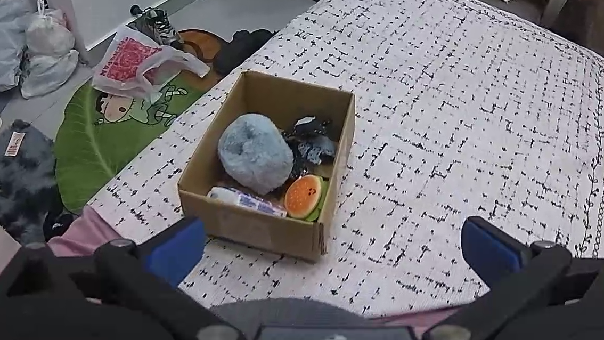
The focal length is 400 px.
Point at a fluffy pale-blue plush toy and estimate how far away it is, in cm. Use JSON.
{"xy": [256, 158], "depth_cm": 42.6}
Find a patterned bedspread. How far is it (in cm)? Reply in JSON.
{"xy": [481, 112], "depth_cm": 60.9}
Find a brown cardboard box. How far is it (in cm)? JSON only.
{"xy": [283, 100], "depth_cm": 52.6}
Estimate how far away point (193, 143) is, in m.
0.52
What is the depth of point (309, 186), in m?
0.45
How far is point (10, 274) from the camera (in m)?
0.06
